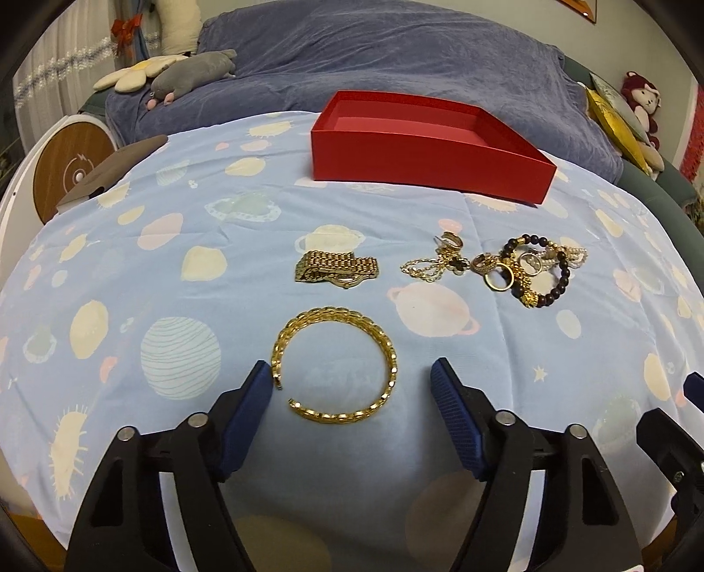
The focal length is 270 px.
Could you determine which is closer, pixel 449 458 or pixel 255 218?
pixel 449 458

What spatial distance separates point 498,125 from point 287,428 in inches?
16.68

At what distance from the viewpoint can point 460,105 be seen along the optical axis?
0.34 metres

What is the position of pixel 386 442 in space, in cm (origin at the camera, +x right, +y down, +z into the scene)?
(1.4, 6.1, 10.2)

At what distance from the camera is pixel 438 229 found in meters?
0.19

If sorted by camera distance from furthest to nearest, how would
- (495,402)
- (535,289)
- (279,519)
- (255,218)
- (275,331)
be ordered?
1. (255,218)
2. (535,289)
3. (275,331)
4. (495,402)
5. (279,519)

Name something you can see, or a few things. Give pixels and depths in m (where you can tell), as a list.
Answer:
- gold open bangle [337,366]
- blue-covered sofa [396,53]
- gold watch band [335,269]
- empty red box [429,145]: 0.198 m

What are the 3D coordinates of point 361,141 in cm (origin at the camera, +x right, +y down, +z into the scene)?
(0.7, -12.8, 20.0)

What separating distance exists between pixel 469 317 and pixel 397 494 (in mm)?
99

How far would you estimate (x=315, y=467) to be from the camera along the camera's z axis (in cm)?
9.4

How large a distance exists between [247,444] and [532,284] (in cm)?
19.3

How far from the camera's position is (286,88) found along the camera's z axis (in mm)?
683

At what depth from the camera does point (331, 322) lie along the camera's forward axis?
0.14 m

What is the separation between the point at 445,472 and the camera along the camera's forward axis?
3.66 inches

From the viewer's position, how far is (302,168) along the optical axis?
9.76 inches

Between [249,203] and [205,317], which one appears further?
[249,203]

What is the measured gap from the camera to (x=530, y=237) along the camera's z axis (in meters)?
0.18

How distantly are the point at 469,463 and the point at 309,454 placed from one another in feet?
0.21
